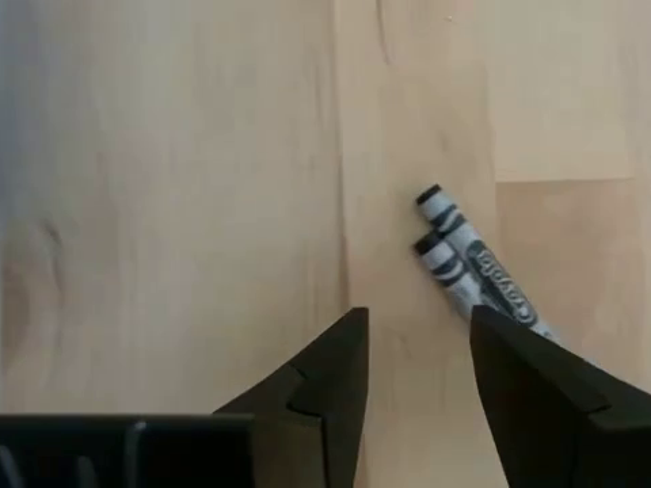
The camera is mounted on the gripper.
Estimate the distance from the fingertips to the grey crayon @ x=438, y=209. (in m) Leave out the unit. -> 0.034
